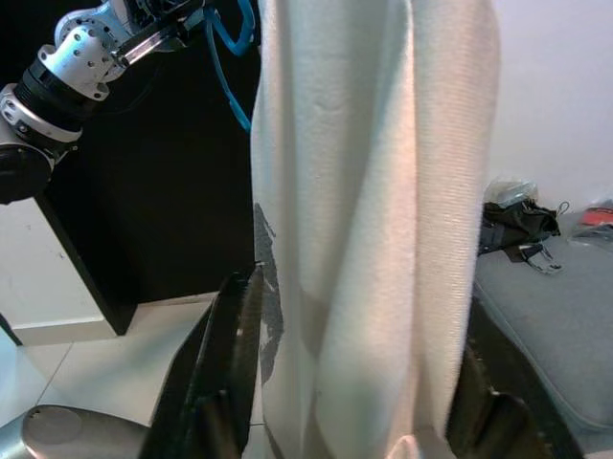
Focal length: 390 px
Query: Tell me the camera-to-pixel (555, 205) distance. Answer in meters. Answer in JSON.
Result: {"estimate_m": 1.016}
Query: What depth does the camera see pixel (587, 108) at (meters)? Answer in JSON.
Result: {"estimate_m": 0.906}
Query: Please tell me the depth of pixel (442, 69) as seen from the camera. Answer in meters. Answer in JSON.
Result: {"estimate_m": 0.064}
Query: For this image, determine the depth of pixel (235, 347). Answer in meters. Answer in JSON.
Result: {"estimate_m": 0.073}
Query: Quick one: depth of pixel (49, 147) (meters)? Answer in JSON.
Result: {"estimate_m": 0.371}
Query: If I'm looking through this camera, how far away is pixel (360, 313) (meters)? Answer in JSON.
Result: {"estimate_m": 0.070}
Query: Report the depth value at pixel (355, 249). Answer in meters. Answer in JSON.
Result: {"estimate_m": 0.069}
